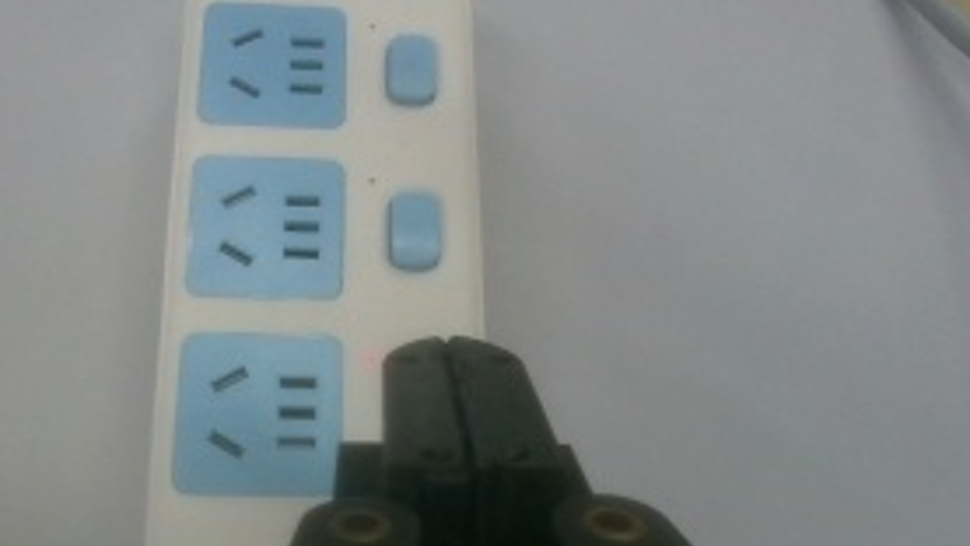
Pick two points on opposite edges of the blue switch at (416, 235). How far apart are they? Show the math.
Actual size ≈ 1.8 cm
Endpoints: (416, 194), (416, 271)
Size in pixels = 271 - 194 = 77 px
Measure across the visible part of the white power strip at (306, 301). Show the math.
Actual size ≈ 6.8 cm
Endpoints: (166, 290), (481, 315)
Size in pixels = √((481 - 166)² + (315 - 290)²) = 316 px
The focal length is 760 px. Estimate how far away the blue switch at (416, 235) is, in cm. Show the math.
Depth = focal length · actual size / size in pixels = 760 · 1.8 / 77 = 17.8 cm
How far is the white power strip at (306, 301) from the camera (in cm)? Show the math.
Depth = focal length · actual size / size in pixels = 760 · 6.8 / 316 = 16.4 cm
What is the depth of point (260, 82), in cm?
17.8
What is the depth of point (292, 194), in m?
0.171
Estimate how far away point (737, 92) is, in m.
0.225
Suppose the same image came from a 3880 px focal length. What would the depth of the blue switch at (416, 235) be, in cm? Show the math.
Depth = focal length · actual size / size in pixels = 3880 · 1.8 / 77 = 90.7 cm
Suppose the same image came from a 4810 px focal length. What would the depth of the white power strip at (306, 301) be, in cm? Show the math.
Depth = focal length · actual size / size in pixels = 4810 · 6.8 / 316 = 103.5 cm
